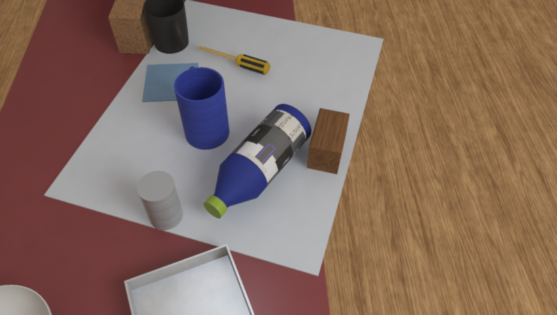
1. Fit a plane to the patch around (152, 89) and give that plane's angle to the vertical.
90 deg
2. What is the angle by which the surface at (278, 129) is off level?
13 deg
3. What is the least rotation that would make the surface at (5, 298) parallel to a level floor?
60 deg
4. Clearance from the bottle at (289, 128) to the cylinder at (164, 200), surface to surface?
3 centimeters
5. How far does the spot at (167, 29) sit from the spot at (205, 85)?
17 centimeters
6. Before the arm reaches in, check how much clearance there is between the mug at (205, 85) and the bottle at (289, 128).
4 centimeters
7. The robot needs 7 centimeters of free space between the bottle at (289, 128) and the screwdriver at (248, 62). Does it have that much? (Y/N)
Y
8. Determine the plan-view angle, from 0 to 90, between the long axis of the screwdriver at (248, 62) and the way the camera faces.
67 deg
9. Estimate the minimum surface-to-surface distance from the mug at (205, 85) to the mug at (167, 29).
10 centimeters
